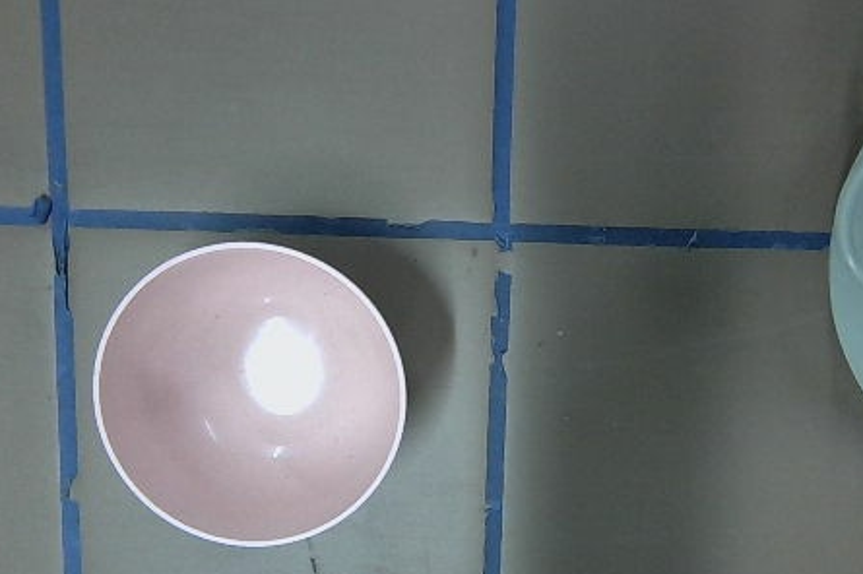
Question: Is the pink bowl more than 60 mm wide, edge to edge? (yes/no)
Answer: Yes.

